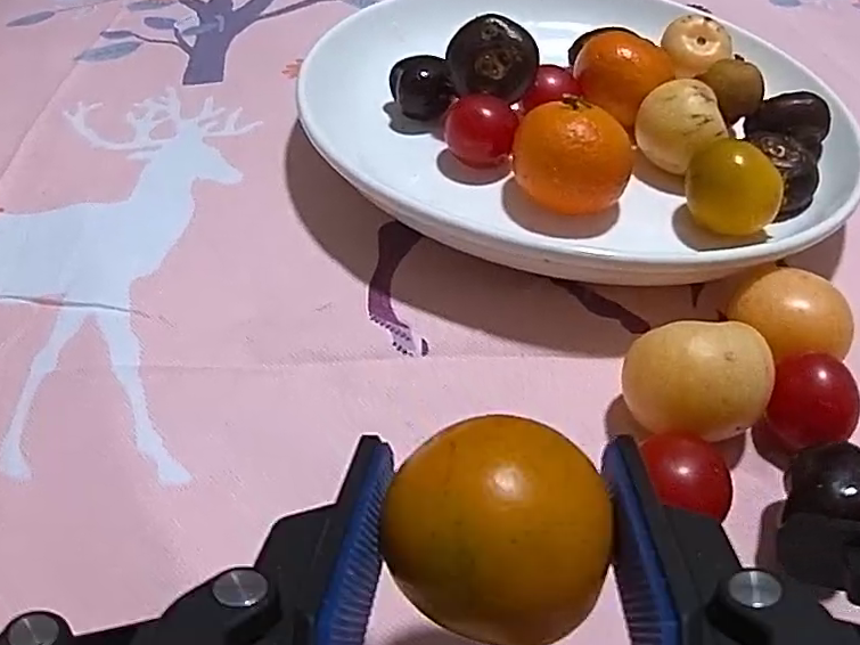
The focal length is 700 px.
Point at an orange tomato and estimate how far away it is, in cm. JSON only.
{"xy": [500, 532], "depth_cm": 9.4}
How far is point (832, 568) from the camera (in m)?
0.141
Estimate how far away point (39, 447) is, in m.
0.173
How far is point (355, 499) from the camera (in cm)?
10.0
